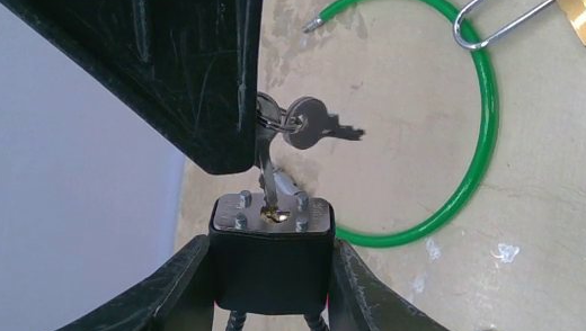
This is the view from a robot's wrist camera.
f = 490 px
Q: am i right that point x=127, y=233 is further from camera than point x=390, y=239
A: yes
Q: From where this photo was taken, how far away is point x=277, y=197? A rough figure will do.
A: about 0.13 metres
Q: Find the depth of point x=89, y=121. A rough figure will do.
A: about 0.70 metres
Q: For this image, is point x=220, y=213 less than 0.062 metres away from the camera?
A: no
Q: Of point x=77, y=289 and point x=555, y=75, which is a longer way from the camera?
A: point x=77, y=289
